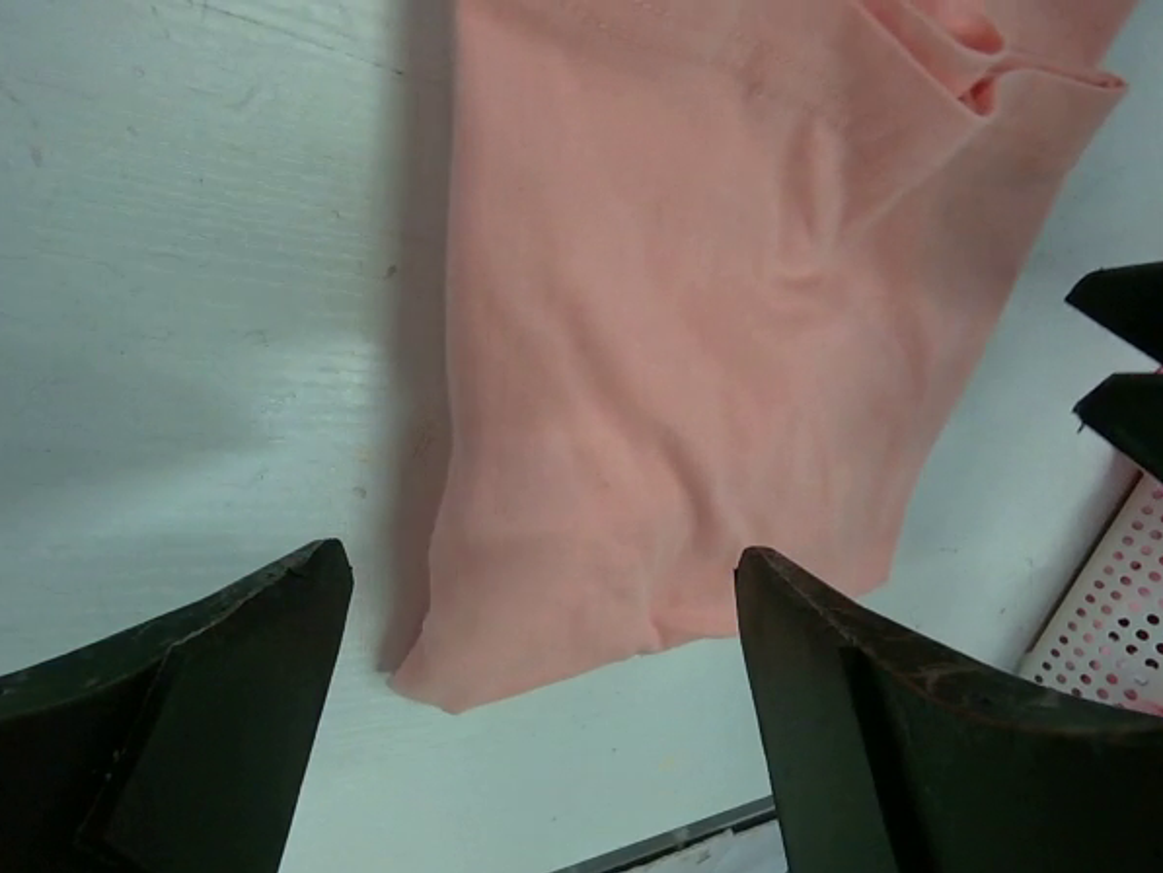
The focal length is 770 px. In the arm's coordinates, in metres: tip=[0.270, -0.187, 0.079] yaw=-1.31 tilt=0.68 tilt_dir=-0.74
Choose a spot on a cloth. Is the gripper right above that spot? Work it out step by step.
Cloth: at (747, 223)
Spot straight below the gripper: (448, 475)
Error right in the image ~ 0.091 m
Error up in the image ~ 0.046 m
Image right, in the arm's axes = (cos(yaw), sin(yaw)) = (cos(-1.31), sin(-1.31)) = (0.258, -0.966)
Image up, in the arm's axes = (-sin(yaw), cos(yaw)) = (0.966, 0.258)
Move = error right * image right + error up * image up = 0.091 * (0.258, -0.966) + 0.046 * (0.966, 0.258) = (0.068, -0.076) m
Goal = tip + move = (0.270, -0.187) + (0.068, -0.076) = (0.338, -0.263) m
Length of the move = sqrt(0.068**2 + (-0.076)**2) = 0.102 m
Lined up (within 0.02 m)? 0.102 >= 0.02, so no
